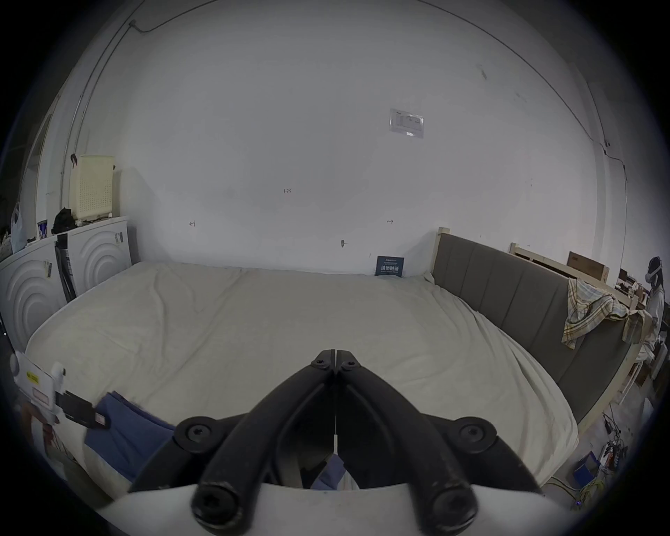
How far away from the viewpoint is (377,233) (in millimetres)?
1154

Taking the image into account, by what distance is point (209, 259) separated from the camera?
1.13 metres

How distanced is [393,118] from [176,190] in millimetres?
1453

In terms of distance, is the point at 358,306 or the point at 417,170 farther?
the point at 417,170

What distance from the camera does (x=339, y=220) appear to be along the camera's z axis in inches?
44.02

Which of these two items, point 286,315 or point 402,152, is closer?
point 286,315

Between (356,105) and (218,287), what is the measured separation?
1244 millimetres

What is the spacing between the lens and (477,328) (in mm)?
584

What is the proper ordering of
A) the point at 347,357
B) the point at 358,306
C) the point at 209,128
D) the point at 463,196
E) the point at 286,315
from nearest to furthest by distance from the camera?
the point at 347,357 → the point at 286,315 → the point at 358,306 → the point at 209,128 → the point at 463,196

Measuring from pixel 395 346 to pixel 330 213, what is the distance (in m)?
0.81

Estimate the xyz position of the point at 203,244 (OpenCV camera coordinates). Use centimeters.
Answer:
(-84.3, -15.4, 109.4)

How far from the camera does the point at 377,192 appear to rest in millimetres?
1081

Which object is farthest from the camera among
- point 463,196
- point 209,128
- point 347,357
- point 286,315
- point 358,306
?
point 463,196

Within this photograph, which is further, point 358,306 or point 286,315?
point 358,306

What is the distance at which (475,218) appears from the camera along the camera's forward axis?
1154mm

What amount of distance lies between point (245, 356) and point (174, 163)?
52.46 inches

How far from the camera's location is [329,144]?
0.98 metres

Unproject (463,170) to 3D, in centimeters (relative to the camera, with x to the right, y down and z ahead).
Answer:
(87.1, -66.1, 105.0)

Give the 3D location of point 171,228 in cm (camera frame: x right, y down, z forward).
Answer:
(-112.1, -27.7, 104.2)

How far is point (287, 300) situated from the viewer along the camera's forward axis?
2.558 feet

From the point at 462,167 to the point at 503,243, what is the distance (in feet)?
2.36

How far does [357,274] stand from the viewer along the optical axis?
122.2 centimetres

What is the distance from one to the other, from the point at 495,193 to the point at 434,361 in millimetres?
1384
